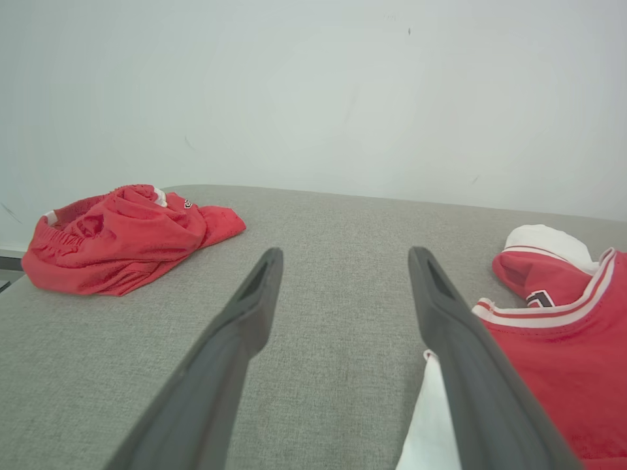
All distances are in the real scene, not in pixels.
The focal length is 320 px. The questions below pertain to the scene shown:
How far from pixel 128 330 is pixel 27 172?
27.20 inches

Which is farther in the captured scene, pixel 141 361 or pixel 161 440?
pixel 141 361

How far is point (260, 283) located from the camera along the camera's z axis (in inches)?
3.70

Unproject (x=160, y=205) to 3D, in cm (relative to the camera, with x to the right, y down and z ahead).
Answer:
(-15.4, -3.0, 33.6)

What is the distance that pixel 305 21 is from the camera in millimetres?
544

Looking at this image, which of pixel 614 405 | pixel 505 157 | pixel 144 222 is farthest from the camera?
pixel 505 157

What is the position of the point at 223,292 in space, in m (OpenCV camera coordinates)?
(-0.080, 0.051, 0.287)

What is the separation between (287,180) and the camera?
0.666 meters

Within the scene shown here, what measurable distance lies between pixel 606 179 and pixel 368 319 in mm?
681

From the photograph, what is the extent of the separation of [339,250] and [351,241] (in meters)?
0.026

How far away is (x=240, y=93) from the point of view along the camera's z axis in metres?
0.604

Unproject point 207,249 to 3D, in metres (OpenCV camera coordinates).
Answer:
(-0.112, 0.015, 0.346)

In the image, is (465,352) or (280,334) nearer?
(465,352)

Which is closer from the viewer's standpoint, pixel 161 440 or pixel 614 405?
pixel 161 440

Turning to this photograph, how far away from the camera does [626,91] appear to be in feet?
1.716

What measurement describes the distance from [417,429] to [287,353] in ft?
0.335

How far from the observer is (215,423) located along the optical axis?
0.061 metres

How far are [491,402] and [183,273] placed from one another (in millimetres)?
299

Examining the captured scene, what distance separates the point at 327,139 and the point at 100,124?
44.8 centimetres

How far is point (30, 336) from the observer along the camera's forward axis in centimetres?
25.4

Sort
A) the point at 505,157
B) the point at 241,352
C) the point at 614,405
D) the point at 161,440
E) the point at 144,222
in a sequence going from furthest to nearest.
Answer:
the point at 505,157, the point at 144,222, the point at 614,405, the point at 241,352, the point at 161,440

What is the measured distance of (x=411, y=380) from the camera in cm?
21.2

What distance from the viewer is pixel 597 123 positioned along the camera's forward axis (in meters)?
0.553
